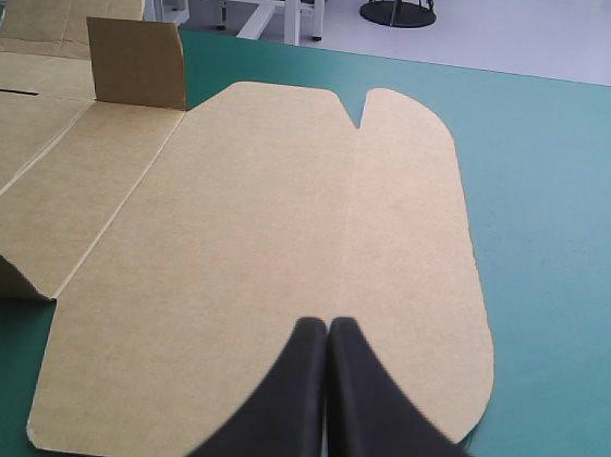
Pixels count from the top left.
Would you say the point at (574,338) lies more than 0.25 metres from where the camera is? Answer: Yes.
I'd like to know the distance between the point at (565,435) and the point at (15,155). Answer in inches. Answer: 18.0 inches.
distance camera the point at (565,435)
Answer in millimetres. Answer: 299 millimetres.
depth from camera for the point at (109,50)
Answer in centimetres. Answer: 51.3 centimetres.
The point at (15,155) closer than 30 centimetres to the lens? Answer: No.
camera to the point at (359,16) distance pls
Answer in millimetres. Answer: 3167 millimetres.
